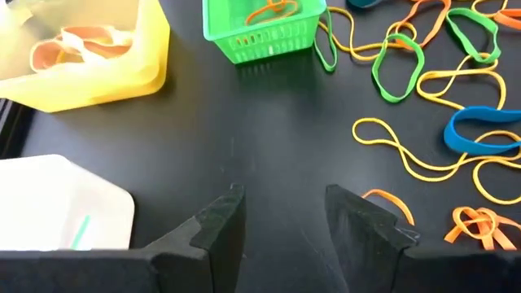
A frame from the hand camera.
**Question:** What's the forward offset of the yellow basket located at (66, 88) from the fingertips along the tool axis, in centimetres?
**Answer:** 18.5 cm.

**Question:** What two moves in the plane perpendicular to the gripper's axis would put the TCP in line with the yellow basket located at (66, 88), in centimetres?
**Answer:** 21.9 cm left / 2.1 cm up.

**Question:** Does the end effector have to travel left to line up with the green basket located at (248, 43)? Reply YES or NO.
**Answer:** YES.

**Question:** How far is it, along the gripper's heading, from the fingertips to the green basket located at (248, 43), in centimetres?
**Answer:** 18.2 cm.

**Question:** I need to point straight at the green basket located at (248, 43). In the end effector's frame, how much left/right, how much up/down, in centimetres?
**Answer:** 2.5 cm left / 6.5 cm up.

